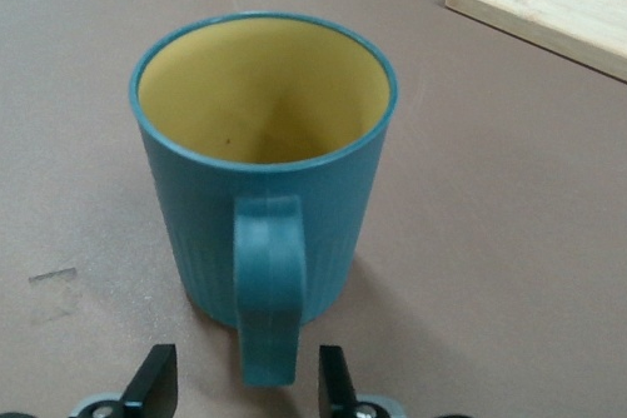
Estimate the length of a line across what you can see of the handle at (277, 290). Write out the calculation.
Physical span ≈ 1.7 cm
Opposite edges: (235, 290), (304, 290)
Span in pixels = 304 − 235 = 69 px
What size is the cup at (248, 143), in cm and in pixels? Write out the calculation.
Physical span ≈ 11.4 cm
Opposite edges: (202, 308), (285, 14)
Span in pixels = √((285 − 202)² + (308 − 14)²) = 305 px
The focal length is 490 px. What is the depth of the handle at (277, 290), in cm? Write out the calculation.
Distance from the camera = focal length × physical span ÷ span in pixels = 490 × 1.7 ÷ 69 = 12.1 cm
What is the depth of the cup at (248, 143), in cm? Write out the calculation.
Distance from the camera = focal length × physical span ÷ span in pixels = 490 × 11.4 ÷ 305 = 18.3 cm
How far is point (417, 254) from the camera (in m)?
0.226
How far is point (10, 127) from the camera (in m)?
0.280
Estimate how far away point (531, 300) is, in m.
0.211
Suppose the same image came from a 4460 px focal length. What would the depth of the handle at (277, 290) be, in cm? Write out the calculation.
Distance from the camera = focal length × physical span ÷ span in pixels = 4460 × 1.7 ÷ 69 = 109.9 cm
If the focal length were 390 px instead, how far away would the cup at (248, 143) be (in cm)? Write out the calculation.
Distance from the camera = focal length × physical span ÷ span in pixels = 390 × 11.4 ÷ 305 = 14.6 cm
